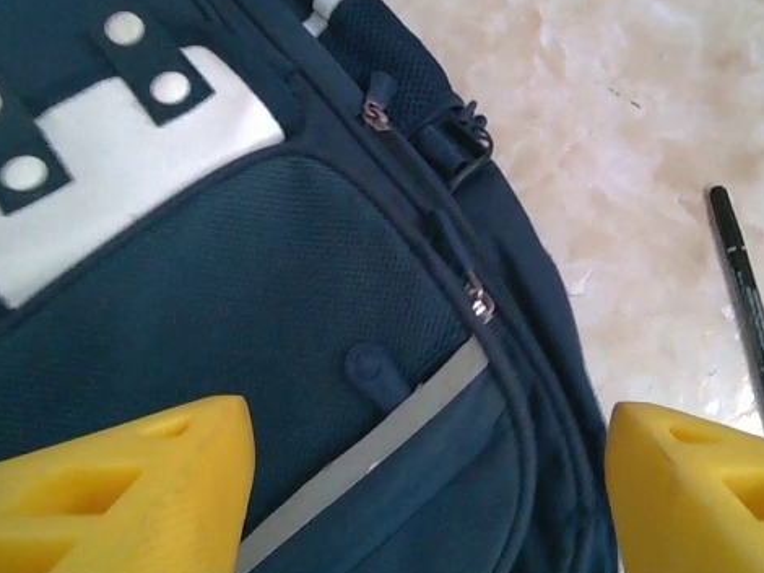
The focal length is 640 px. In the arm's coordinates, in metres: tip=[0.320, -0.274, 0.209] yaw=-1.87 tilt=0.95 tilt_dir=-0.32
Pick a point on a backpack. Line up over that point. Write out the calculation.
Backpack: pixel (202, 178)
Going straight down, the gripper lands at: (414, 486)
Gap right in the image: about -0.076 m
Gap up in the image: about 0.096 m
Image right, in the arm's axes = (cos(yaw), sin(yaw)) = (cos(-1.87), sin(-1.87)) = (-0.295, -0.956)
Image up, in the arm's axes = (-sin(yaw), cos(yaw)) = (0.956, -0.295)
Move = gap right * image right + gap up * image up = -0.076 * (-0.295, -0.956) + 0.096 * (0.956, -0.295) = (0.114, 0.044) m
Goal = tip + move = (0.320, -0.274) + (0.114, 0.044) = (0.434, -0.230) m
Length of the move = sqrt(0.114^2 + 0.044^2) = 0.122 m
Lined up before moving (within 0.02 m)? 0.122 >= 0.02, so no
